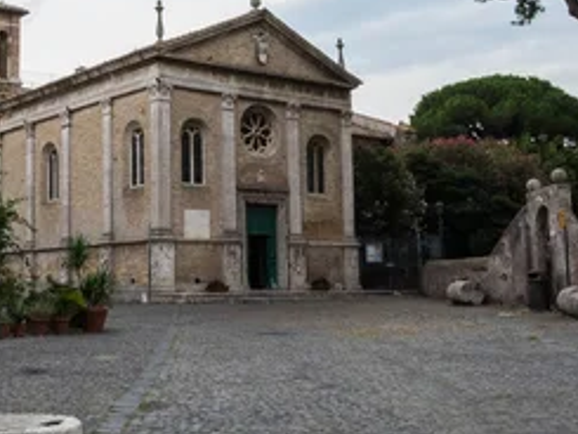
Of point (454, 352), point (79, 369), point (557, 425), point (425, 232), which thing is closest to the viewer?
point (557, 425)

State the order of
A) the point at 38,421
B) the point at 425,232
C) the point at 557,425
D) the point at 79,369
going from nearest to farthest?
the point at 38,421, the point at 557,425, the point at 79,369, the point at 425,232

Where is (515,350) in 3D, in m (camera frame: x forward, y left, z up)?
(13.15, -3.12, -1.83)

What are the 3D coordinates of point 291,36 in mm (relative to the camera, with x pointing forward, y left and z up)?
(32132, -70, 6439)

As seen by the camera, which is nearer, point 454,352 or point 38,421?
point 38,421

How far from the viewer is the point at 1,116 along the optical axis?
35.0 m

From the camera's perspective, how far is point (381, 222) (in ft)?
113

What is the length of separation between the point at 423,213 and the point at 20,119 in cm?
1580

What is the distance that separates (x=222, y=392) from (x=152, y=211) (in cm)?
1962

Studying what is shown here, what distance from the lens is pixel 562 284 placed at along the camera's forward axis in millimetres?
20318

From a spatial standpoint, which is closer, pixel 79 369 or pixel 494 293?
pixel 79 369

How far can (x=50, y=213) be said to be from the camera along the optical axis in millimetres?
33269

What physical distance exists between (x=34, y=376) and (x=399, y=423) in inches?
174

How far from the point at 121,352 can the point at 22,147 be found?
77.6 ft

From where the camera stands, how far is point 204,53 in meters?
29.8

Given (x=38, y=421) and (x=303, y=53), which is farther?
(x=303, y=53)

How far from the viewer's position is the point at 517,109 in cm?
4919

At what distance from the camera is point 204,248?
2892 cm

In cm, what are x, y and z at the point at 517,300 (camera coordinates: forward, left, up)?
(2247, -540, -196)

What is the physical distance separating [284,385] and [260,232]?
21409 millimetres

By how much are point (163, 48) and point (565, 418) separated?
895 inches

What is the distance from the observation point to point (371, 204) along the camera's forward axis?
34.1 metres

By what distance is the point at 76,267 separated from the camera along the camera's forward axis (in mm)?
19471
